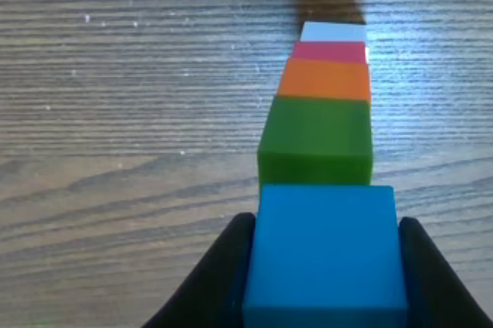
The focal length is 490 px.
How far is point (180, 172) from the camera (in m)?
0.24
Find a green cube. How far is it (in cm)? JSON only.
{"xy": [315, 149], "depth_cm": 10.7}
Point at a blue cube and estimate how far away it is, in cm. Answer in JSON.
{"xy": [325, 293], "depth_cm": 7.4}
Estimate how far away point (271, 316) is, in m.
0.07
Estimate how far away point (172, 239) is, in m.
0.26
